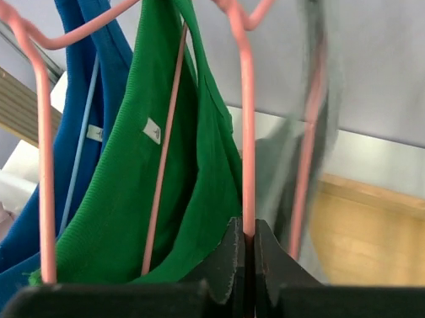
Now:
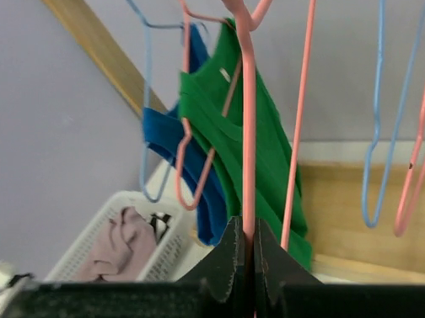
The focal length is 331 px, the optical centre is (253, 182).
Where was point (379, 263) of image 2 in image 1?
hidden
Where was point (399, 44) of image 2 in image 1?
[421, 38]
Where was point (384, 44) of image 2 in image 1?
[400, 32]
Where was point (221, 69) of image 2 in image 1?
[144, 128]
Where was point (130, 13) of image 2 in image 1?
out of view
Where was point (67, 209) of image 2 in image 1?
out of view
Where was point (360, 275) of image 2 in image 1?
out of view
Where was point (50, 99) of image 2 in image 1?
out of view
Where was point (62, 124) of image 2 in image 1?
out of view
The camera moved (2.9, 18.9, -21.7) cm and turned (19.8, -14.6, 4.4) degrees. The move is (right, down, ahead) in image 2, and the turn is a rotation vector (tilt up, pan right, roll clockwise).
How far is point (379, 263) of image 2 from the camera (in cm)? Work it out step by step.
In image 1: hidden, so can't triangulate
Estimated depth ≈ 58.1 cm
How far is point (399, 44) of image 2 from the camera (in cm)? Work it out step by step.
In image 1: (421, 38)
Lens distortion: small
With the camera's turn undone = (421, 38) rotated by (-19.8, 14.6, -4.4) degrees = (512, 132)
Shift in x = 512 - 399 = 113 px
Pixels from centre = 512 - 253 = 259 px
Depth = (focal length · move right - pixels from centre · move ahead) / shift = (331 · 2.9 - 259 · (-21.7)) / 113 = (959.9 - (-5620.3)) / 113 = 6580.2 / 113 = 58.2 cm
